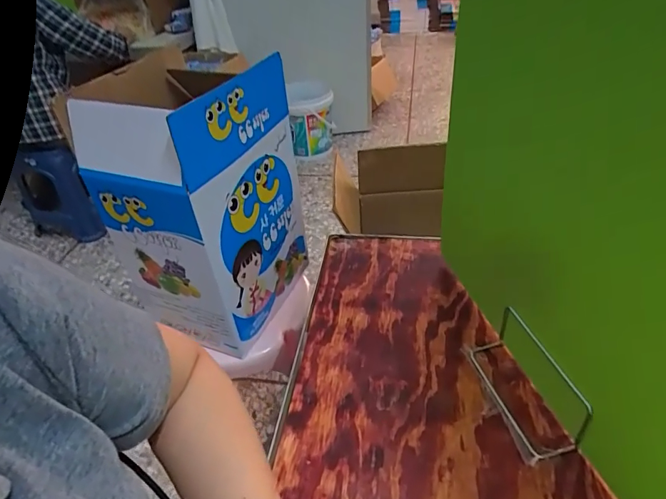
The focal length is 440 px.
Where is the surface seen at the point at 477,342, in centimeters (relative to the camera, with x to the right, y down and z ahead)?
(19.3, 12.4, 58.6)

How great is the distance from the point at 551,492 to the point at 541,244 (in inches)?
10.67

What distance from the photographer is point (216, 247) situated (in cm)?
69.4

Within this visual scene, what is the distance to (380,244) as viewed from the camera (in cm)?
76.9

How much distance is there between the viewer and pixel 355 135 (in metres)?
2.726

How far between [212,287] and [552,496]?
0.550 meters

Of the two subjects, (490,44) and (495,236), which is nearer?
(490,44)

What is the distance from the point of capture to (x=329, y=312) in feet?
2.150

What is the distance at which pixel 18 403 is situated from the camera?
0.202 meters

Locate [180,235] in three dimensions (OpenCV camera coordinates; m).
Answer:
(-0.239, -0.022, 0.688)

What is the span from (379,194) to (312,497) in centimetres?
76.3

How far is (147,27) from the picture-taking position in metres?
2.441

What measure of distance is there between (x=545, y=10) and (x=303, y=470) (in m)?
0.465

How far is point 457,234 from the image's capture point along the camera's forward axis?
1.924 ft

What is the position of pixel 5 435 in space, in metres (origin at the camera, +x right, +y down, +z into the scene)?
(-0.149, 0.084, 0.200)

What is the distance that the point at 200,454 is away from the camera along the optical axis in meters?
0.339

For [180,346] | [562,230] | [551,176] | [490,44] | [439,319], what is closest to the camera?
[490,44]

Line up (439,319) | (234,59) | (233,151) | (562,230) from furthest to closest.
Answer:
(234,59) > (233,151) > (439,319) > (562,230)

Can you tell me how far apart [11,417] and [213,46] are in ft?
8.152

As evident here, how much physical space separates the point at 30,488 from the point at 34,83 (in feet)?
6.528

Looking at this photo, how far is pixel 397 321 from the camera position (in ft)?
2.067

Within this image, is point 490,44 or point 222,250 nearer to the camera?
point 490,44
